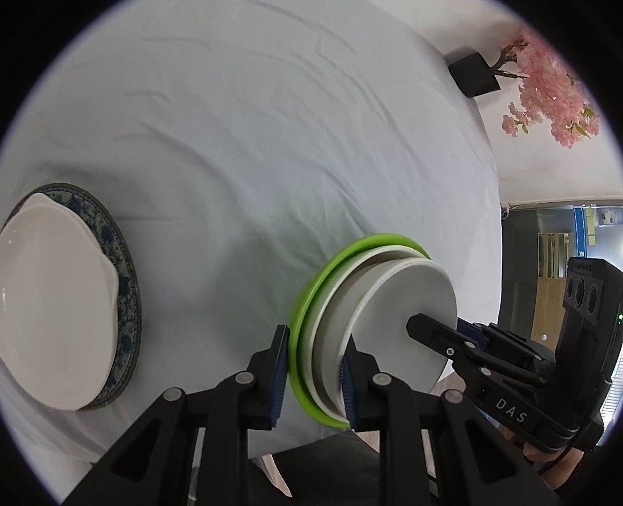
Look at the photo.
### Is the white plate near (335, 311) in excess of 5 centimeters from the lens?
Yes.

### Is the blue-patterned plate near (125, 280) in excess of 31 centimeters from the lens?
No.

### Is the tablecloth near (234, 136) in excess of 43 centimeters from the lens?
No.

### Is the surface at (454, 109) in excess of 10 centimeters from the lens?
Yes.

